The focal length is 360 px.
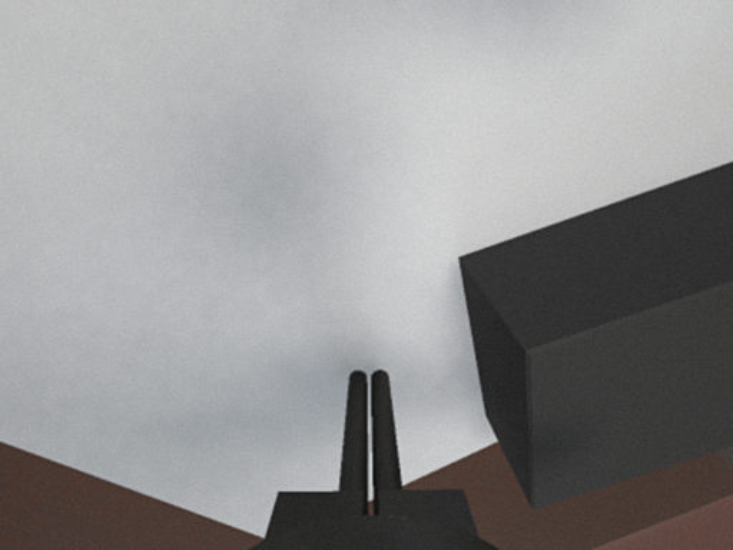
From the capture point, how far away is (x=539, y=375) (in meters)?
0.08

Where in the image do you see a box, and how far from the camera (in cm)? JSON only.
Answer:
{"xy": [609, 338], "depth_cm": 7.8}

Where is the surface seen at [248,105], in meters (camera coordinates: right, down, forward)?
(-0.025, -0.036, 0.076)

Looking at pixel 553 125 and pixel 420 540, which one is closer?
pixel 420 540

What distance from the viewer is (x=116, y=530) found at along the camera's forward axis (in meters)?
1.61

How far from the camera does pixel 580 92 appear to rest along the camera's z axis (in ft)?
0.28

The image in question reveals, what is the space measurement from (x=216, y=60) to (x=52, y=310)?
0.08 meters

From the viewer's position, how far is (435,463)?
0.18 m

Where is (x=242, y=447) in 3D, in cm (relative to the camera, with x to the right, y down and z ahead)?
(-5.0, 6.9, 14.5)

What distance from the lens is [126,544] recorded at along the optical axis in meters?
1.70

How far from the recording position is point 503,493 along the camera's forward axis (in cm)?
211.1

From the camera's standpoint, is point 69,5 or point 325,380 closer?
point 69,5

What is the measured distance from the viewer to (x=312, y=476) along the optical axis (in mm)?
166

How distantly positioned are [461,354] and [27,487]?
191.8 centimetres

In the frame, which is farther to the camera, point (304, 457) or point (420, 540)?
point (304, 457)

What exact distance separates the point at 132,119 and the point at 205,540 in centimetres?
233.8

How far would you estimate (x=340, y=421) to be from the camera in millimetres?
146

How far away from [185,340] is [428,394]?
0.09 m
